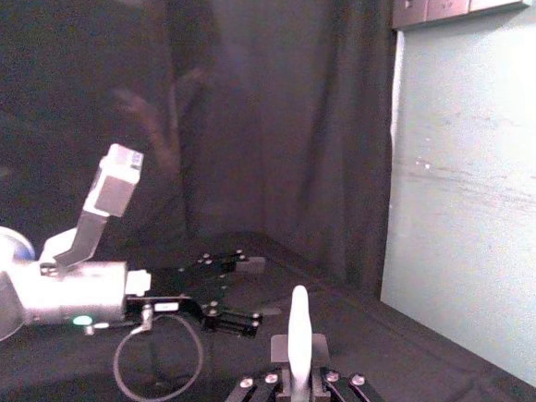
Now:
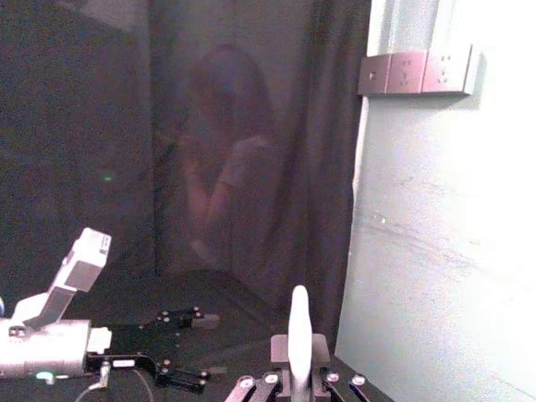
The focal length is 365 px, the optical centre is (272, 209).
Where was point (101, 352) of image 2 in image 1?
[141, 294]
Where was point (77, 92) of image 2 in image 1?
[92, 42]
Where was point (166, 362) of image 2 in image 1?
[213, 304]
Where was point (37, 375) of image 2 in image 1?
[74, 320]
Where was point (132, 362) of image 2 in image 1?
[176, 306]
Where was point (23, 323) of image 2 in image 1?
[54, 259]
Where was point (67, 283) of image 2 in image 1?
[97, 206]
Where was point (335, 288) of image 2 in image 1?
[376, 244]
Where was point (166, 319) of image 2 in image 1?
[208, 261]
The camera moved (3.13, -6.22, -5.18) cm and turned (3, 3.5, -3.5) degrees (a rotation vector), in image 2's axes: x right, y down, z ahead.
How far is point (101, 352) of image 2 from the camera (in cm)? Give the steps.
Same point in image 1: (141, 294)
Lens distortion: small
With the camera's turn undone = (141, 294) rotated by (-3, -3.5, 3.5) degrees = (107, 308)
Shift in y = 308 - 352 = -44 px
Pixels from centre = 308 - 209 = 99 px
Depth = (focal length * move down - pixels from centre * move ahead) / shift = (365 * (-6.22) - 99 * (-5.18)) / (-44) = (-2270.3 - (-512.82)) / (-44) = -1757.48 / (-44) = 39.9 cm
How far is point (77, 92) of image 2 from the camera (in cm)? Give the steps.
Same point in image 1: (92, 42)
Lens distortion: small
With the camera's turn undone = (92, 42) rotated by (-3, -3.5, 3.5) degrees = (78, 48)
Shift in y = 48 - 92 = -44 px
Pixels from centre = 48 - 209 = -161 px
Depth = (focal length * move down - pixels from centre * move ahead) / shift = (365 * (-6.22) - (-161) * (-5.18)) / (-44) = (-2270.3 - 833.98) / (-44) = -3104.28 / (-44) = 70.6 cm
